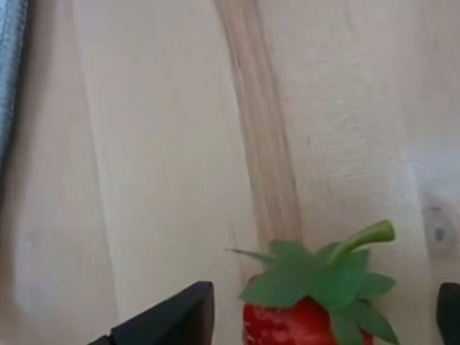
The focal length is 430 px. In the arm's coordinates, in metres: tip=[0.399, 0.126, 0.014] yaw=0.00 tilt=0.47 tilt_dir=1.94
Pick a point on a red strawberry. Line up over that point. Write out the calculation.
Red strawberry: at (310, 323)
Spot straight below the gripper: (329, 300)
Gap right in the image: about -0.005 m
Gap up in the image: about -0.006 m
Image right, in the arm's axes = (cos(yaw), sin(yaw)) = (cos(0.00), sin(0.00)) = (1.000, 0.000)
Image up, in the arm's axes = (-sin(yaw), cos(yaw)) = (0.000, 1.000)
Move = gap right * image right + gap up * image up = -0.005 * (1.000, 0.000) + (-0.006) * (0.000, 1.000) = (-0.005, -0.006) m
Target = tip + move = (0.399, 0.126) + (-0.005, -0.006) = (0.394, 0.120) m
Length of the move = sqrt((-0.005)^2 + (-0.006)^2) = 0.008 m
Lined up to begin with (within 0.02 m)? 0.008 < 0.02, so yes
